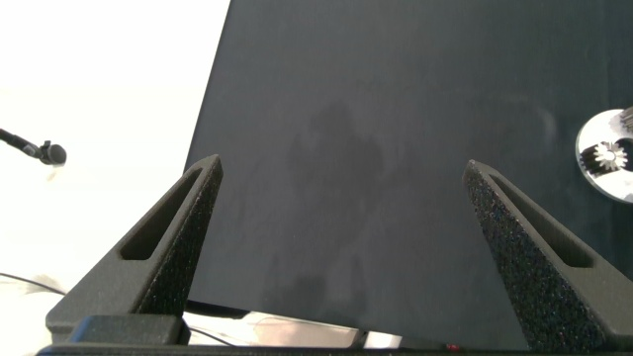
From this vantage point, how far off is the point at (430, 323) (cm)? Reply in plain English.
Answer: The point at (430, 323) is at a depth of 40.0 centimeters.
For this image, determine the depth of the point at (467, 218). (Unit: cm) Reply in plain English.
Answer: From where the picture was taken, the point at (467, 218) is about 43.0 centimeters away.
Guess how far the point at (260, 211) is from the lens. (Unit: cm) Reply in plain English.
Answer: In camera coordinates, the point at (260, 211) has a depth of 43.9 centimeters.
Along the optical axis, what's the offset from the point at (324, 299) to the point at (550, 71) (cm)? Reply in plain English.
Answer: The additional distance from the camera to the point at (550, 71), beyond the point at (324, 299), is 6.8 centimeters.
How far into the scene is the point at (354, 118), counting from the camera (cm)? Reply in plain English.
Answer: The point at (354, 118) lies at roughly 46.8 centimeters from the camera.
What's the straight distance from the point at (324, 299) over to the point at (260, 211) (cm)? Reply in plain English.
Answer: Measured point to point, the point at (324, 299) and the point at (260, 211) are 14.3 centimeters apart.
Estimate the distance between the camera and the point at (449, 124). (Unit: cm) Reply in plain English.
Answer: The distance from the camera to the point at (449, 124) is 46.2 centimeters.
